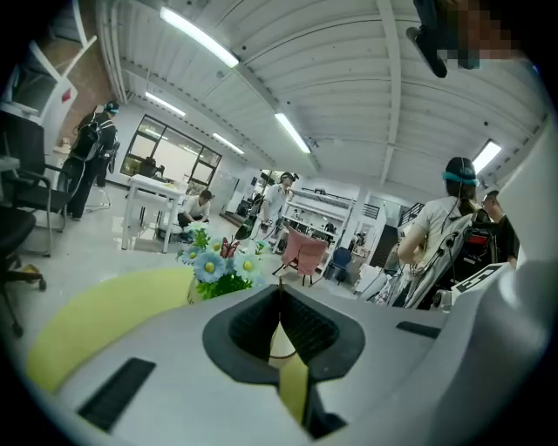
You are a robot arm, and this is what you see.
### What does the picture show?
A wide-angle view from a gripper shows a bright workshop-like room with several people, chairs, tables, equipment and a bunch of blue and white flowers near the gripper.

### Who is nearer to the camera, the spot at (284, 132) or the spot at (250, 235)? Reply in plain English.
the spot at (250, 235)

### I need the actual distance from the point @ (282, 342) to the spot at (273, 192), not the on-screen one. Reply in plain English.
Straight line: 5.6 feet.

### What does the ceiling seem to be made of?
Corrugated metal panels

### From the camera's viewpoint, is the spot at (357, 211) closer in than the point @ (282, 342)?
No

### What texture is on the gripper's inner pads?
Fine ridges

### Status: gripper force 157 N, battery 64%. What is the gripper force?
The gripper force is 157 N.

